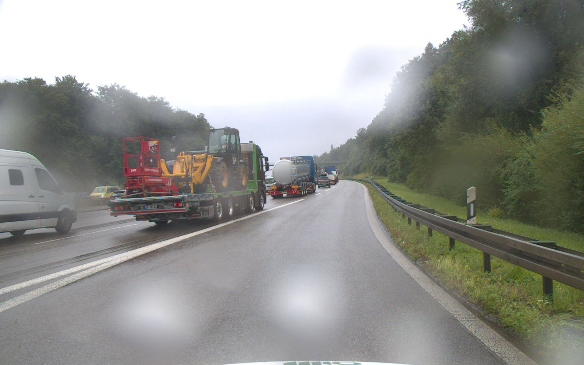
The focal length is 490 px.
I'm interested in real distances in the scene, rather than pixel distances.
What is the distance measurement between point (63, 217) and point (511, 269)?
554 inches

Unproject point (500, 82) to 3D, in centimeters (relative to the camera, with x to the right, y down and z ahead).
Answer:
(1169, -532, 2813)

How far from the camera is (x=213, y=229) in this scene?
1485cm

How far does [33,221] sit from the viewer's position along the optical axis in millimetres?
14908

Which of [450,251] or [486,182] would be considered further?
[486,182]

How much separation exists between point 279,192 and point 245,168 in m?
17.3

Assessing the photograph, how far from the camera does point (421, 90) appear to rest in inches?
1774

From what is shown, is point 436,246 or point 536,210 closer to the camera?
point 436,246

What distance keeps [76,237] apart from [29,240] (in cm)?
144

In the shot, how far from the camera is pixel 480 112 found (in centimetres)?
3074

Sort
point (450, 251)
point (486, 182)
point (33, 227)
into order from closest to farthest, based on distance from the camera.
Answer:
point (450, 251), point (33, 227), point (486, 182)

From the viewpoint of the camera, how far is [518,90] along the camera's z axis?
94.5ft

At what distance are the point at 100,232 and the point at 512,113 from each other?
22.8 m

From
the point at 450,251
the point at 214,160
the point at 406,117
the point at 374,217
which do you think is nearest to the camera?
the point at 450,251

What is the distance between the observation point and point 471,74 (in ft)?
95.5

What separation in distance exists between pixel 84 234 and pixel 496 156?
1649cm

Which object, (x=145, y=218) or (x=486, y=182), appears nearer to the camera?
(x=145, y=218)

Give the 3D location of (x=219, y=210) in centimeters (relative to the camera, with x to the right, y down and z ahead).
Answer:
(-283, 109, 1804)

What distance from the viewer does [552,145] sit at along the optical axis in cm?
1521

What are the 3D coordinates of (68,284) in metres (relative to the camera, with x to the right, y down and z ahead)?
(-3.33, 1.46, 7.17)

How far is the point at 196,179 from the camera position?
59.6ft

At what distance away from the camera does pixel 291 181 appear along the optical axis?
129 feet

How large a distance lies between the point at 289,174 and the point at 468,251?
99.1 feet
